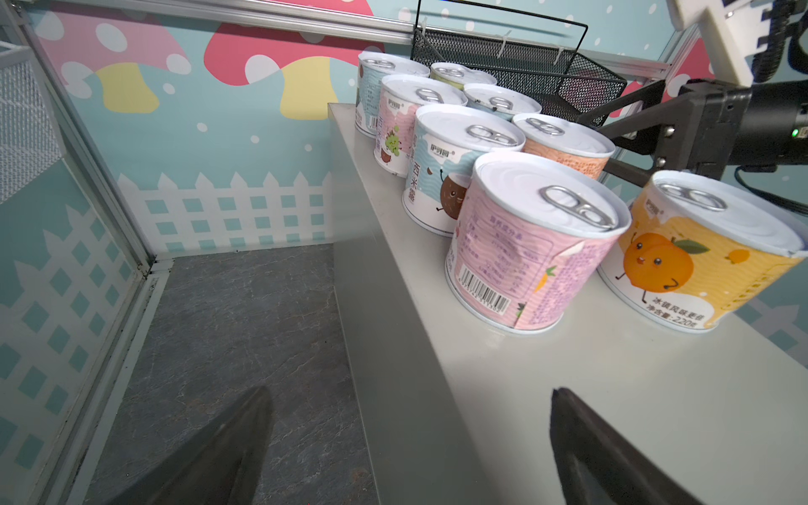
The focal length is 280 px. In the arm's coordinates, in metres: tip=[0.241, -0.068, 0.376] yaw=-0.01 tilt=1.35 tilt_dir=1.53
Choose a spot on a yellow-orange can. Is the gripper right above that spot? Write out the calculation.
Yellow-orange can: at (708, 244)
Spot straight below the gripper: (399, 432)
Gap right in the image ≈ 0.142 m
Gap up in the image ≈ 0.063 m
Image right, in the arm's axes = (cos(yaw), sin(yaw)) = (cos(-0.01), sin(-0.01)) = (1.000, -0.010)
Image up, in the arm's axes = (-sin(yaw), cos(yaw)) = (0.010, 1.000)
Move = gap right × image right + gap up × image up = 0.142 × (1.000, -0.010) + 0.063 × (0.010, 1.000) = (0.143, 0.062) m
New position = tip + move = (0.241, -0.068) + (0.143, 0.062) = (0.384, -0.006) m
Distance to move = √(0.143² + 0.062²) = 0.156 m
Lined up (within 0.02 m)? 0.156 ≥ 0.02, so no
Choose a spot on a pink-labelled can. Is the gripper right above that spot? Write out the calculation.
Pink-labelled can: at (543, 221)
Spot straight below the gripper: (399, 432)
Gap right in the image ≈ 0.048 m
Gap up in the image ≈ 0.049 m
Image right, in the arm's axes = (cos(yaw), sin(yaw)) = (cos(-0.01), sin(-0.01)) = (1.000, -0.010)
Image up, in the arm's axes = (-sin(yaw), cos(yaw)) = (0.010, 1.000)
Move = gap right × image right + gap up × image up = 0.048 × (1.000, -0.010) + 0.049 × (0.010, 1.000) = (0.048, 0.049) m
New position = tip + move = (0.241, -0.068) + (0.048, 0.049) = (0.289, -0.019) m
Distance to move = √(0.048² + 0.049²) = 0.069 m
Lined up (within 0.02 m)? 0.069 ≥ 0.02, so no
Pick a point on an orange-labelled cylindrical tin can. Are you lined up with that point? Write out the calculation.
Orange-labelled cylindrical tin can: at (562, 141)
Spot straight below the gripper: (399, 432)
Gap right in the image ≈ 0.104 m
Gap up in the image ≈ 0.155 m
Image right, in the arm's axes = (cos(yaw), sin(yaw)) = (cos(-0.01), sin(-0.01)) = (1.000, -0.010)
Image up, in the arm's axes = (-sin(yaw), cos(yaw)) = (0.010, 1.000)
Move = gap right × image right + gap up × image up = 0.104 × (1.000, -0.010) + 0.155 × (0.010, 1.000) = (0.106, 0.154) m
New position = tip + move = (0.241, -0.068) + (0.106, 0.154) = (0.347, 0.086) m
Distance to move = √(0.106² + 0.154²) = 0.187 m
Lined up (within 0.02 m)? 0.187 ≥ 0.02, so no
